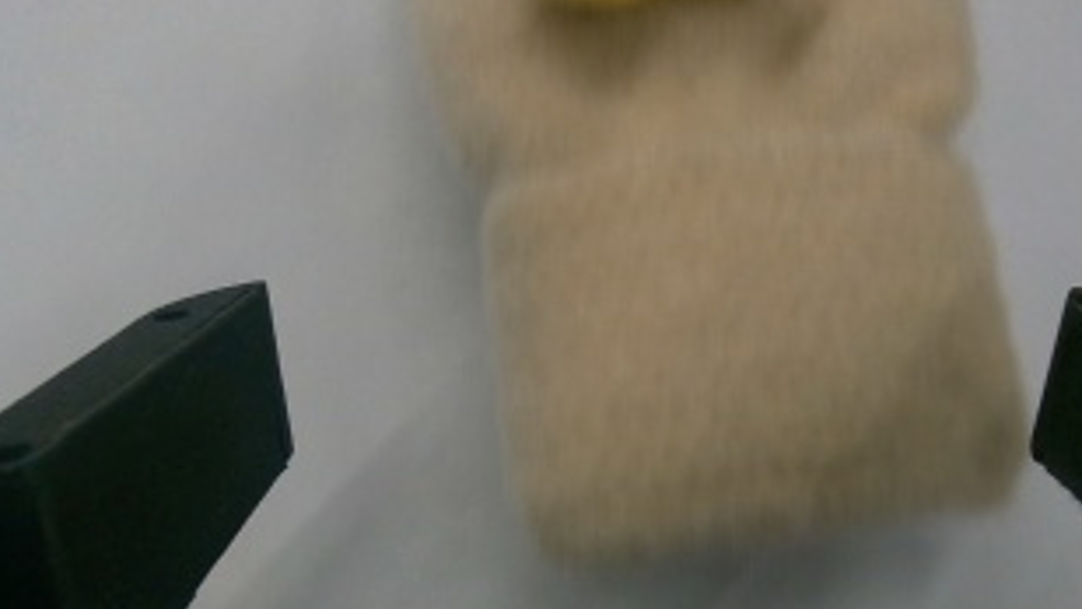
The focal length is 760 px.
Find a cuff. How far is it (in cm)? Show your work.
Pixel: (747, 337)
Edges: (503, 379), (997, 297)
Apparent size = √((997 − 503)² + (379 − 297)²) = 501 px
Physical size ≈ 6.7 cm
Depth = focal length × physical size ÷ apparent size = 760 × 6.7 ÷ 501 = 10.2 cm
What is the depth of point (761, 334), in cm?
9.3
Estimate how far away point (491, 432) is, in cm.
13.1
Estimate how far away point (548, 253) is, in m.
0.098
